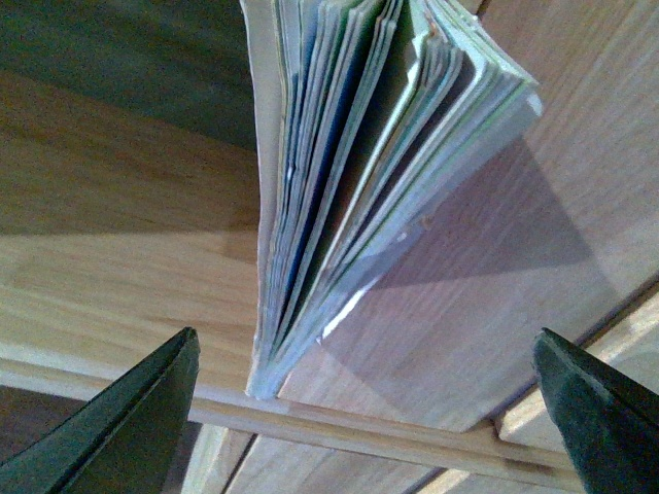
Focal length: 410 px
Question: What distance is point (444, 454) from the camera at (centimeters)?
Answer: roughly 28 centimeters

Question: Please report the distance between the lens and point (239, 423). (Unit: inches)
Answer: roughly 10 inches

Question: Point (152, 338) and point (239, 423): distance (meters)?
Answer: roughly 0.07 meters

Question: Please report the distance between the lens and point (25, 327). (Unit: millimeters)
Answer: roughly 227 millimeters

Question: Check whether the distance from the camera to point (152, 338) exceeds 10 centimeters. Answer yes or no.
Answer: yes

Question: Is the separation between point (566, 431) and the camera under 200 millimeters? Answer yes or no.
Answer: yes

